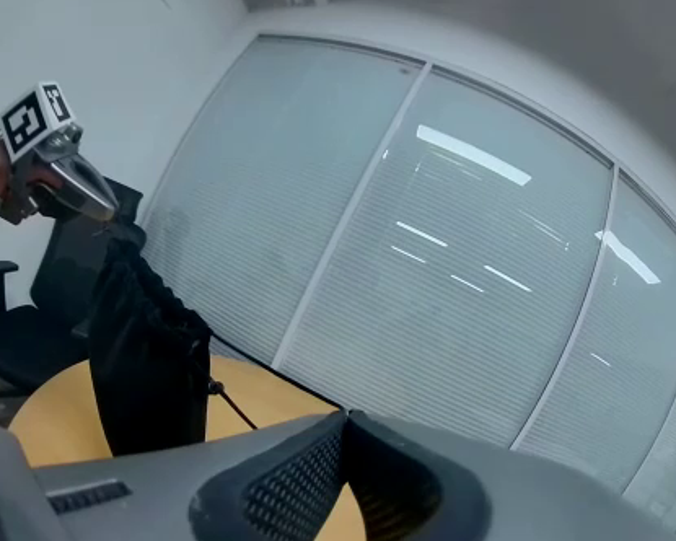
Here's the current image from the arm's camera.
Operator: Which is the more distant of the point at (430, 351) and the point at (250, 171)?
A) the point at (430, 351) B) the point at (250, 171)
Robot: B
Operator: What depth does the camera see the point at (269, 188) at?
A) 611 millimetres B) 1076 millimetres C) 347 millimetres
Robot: B
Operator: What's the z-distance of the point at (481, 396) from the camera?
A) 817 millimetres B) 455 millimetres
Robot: A
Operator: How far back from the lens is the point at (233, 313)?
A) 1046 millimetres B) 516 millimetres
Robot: A
